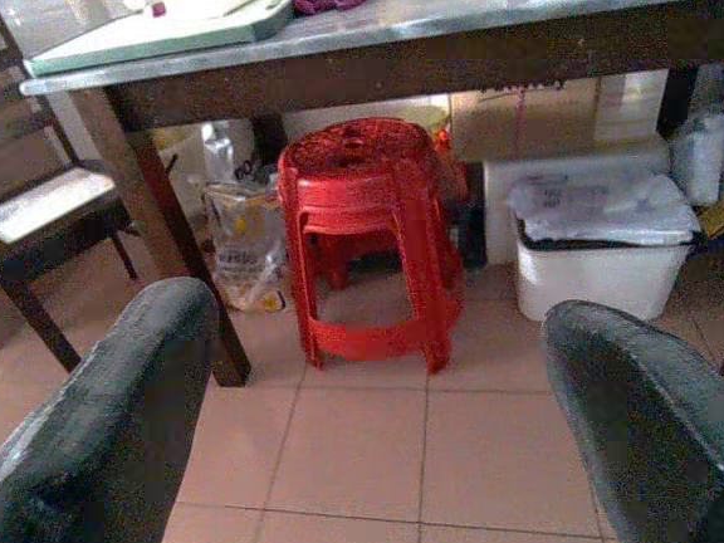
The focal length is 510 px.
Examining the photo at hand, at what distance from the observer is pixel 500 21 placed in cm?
54.8

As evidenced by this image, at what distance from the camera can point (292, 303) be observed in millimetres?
1303

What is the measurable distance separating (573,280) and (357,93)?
24.42 inches

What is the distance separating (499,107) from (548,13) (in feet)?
1.801

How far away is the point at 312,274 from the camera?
3.281 ft

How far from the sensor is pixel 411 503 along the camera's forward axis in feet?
2.855

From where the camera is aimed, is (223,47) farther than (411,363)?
No

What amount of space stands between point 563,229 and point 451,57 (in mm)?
485

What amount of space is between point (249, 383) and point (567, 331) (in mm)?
1099

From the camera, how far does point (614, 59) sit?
0.583m

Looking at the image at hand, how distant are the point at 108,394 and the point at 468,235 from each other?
1263 millimetres

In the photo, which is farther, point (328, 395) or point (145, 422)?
point (328, 395)

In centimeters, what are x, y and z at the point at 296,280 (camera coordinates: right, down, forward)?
(-13.2, 1.9, 101.2)

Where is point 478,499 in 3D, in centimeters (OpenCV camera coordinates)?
(19.5, 38.4, 85.6)

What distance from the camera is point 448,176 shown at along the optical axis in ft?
3.980

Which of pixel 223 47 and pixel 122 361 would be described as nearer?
pixel 122 361

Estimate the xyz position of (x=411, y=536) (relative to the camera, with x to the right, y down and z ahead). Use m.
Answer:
(0.081, 0.435, 0.831)

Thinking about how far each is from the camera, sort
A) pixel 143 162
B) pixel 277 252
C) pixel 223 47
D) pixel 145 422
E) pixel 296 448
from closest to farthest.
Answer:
pixel 145 422
pixel 223 47
pixel 143 162
pixel 296 448
pixel 277 252

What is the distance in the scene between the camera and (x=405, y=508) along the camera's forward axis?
86.5cm

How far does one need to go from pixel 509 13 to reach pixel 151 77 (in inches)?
17.38

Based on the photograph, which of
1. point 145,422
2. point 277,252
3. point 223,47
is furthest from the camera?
point 277,252

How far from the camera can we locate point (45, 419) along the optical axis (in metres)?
0.059

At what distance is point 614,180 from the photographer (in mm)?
1046
